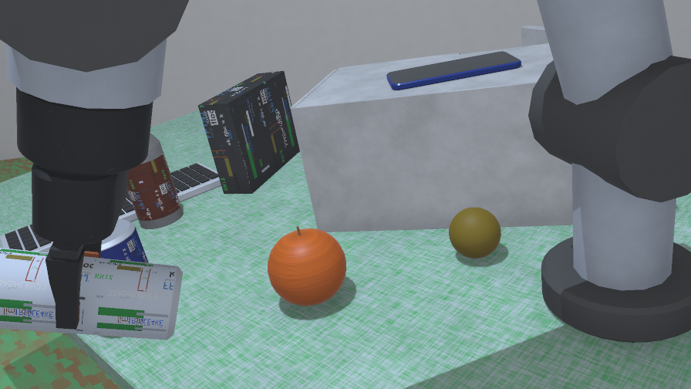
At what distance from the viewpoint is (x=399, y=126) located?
65.2 centimetres

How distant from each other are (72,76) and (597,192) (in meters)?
0.385

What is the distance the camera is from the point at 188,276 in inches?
27.59

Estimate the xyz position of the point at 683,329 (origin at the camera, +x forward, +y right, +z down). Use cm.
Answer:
(45.5, 27.8, 11.1)

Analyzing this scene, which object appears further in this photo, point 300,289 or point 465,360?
point 300,289

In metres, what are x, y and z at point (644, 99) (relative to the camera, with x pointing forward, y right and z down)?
(0.379, 0.205, -0.065)

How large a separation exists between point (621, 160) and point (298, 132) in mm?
394

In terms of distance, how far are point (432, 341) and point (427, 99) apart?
0.271 meters

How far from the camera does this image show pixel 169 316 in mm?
379

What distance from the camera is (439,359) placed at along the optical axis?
0.485 metres

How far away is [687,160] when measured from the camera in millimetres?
407

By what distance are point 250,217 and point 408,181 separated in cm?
27.3

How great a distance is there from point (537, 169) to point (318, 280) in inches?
11.11

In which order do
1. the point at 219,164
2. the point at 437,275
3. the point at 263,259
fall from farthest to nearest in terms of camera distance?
the point at 219,164
the point at 263,259
the point at 437,275

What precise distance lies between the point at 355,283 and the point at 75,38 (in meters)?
0.426

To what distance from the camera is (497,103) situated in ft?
2.002

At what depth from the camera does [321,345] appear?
0.531m

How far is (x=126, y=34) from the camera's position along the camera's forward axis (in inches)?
10.04

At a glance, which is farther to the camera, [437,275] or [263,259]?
[263,259]

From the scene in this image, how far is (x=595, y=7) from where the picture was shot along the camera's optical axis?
1.223 feet

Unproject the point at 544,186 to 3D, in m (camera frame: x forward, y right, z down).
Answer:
(0.637, 0.229, -0.009)

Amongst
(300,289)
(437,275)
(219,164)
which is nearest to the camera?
(300,289)
